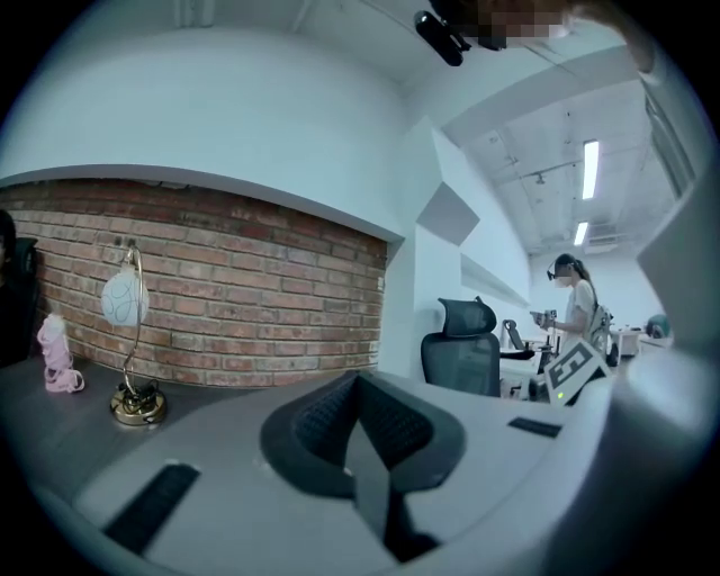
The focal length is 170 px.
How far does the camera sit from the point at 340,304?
27.56 inches

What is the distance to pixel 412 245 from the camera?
71.2 centimetres

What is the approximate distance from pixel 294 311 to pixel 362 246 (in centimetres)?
42.0

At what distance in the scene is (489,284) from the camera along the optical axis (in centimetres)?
164.3

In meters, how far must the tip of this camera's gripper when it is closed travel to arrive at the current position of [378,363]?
0.753

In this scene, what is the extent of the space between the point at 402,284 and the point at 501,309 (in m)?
2.238

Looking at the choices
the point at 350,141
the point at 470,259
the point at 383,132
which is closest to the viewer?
the point at 350,141

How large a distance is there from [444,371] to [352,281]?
1.690 ft

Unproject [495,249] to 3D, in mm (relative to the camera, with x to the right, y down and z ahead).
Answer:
(1449, -409, 1505)

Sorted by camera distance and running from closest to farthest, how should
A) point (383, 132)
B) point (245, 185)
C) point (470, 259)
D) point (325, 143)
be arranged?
point (245, 185) → point (325, 143) → point (383, 132) → point (470, 259)

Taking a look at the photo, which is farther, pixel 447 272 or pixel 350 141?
pixel 447 272

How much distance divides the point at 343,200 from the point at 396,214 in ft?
0.890

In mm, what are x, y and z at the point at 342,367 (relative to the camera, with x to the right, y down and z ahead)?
(-73, 342, 682)

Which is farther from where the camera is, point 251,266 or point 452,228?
point 452,228

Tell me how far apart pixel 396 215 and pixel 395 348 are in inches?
23.48

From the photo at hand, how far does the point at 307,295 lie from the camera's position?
0.630 metres

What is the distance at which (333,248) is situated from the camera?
70.1cm

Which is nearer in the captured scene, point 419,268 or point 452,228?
point 419,268

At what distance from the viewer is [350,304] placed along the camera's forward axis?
0.727m

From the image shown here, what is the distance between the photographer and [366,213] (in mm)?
635

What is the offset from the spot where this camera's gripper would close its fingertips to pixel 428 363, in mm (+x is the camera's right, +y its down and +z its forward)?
(224, 207, 414)

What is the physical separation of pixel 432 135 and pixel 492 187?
2189 mm

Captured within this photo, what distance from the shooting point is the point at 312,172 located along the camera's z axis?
1.705 ft

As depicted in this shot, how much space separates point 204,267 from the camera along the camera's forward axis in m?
0.439

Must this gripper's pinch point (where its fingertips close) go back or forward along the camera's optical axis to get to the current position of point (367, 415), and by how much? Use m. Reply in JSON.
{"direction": "back", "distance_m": 0.027}

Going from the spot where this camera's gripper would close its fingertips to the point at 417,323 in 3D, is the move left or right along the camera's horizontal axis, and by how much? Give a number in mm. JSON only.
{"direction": "right", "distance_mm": 230}

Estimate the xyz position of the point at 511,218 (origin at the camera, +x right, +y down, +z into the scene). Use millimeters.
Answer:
(2824, -1281, 2407)
